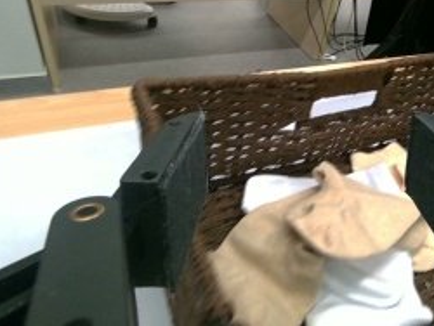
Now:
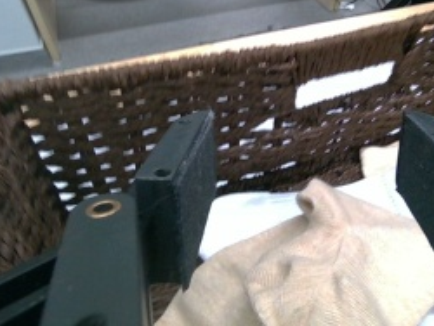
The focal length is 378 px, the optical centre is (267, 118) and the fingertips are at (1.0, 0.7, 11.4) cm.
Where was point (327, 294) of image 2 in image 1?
[337, 219]
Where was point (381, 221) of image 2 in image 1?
[367, 190]
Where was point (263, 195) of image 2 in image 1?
[283, 177]
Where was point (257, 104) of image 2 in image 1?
[286, 111]
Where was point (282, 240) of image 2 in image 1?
[302, 199]
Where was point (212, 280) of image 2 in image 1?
[255, 223]
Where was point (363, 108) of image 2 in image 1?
[354, 122]
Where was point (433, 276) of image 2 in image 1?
[401, 221]
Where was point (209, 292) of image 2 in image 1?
[253, 229]
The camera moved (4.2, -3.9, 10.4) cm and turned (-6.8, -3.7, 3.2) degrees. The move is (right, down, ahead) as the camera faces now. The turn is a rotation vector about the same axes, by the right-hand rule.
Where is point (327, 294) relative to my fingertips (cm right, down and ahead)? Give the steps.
Match in image 1: (337, 219)
Lens distortion: small
With the camera's turn undone = (337, 219) rotated by (6.8, 3.7, -3.2) degrees = (365, 169)
Disparity in y = 169 − 294 = -125 px
Pixels from centre = 169 − 118 = 51 px
Depth = (focal length × move down − pixels from centre × move ahead) / disparity = (378 × (-3.9) − 51 × 10.4) / (-125) = (-1474.2 − 530.4) / (-125) = -2004.6 / (-125) = 16.0 cm
Right of the camera = (x − centre x) × depth / focal length = (327 − 267) × 16.0 / 378 = 2.5 cm
Down from the camera = (y − centre y) × depth / focal length = (294 − 118) × 16.0 / 378 = 7.4 cm
Offset = (right, down, depth) − fingertips = (2.5, 7.4, 16.0) − (1.0, 0.7, 11.4) = (1.5, 6.7, 4.6) cm
Between the fingers? no
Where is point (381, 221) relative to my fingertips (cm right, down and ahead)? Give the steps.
Match in image 1: (367, 190)
Lens distortion: small
With the camera's turn undone = (367, 190) rotated by (6.8, 3.7, -3.2) degrees = (395, 139)
Disparity in y = 139 − 221 = -82 px
Pixels from centre = 139 − 118 = 21 px
Depth = (focal length × move down − pixels from centre × move ahead) / disparity = (378 × (-3.9) − 21 × 10.4) / (-82) = (-1474.2 − 218.4) / (-82) = -1692.6 / (-82) = 20.6 cm
Right of the camera = (x − centre x) × depth / focal length = (381 − 267) × 20.6 / 378 = 6.2 cm
Down from the camera = (y − centre y) × depth / focal length = (221 − 118) × 20.6 / 378 = 5.6 cm
Offset = (right, down, depth) − fingertips = (6.2, 5.6, 20.6) − (1.0, 0.7, 11.4) = (5.2, 4.9, 9.2) cm
Between the fingers? no
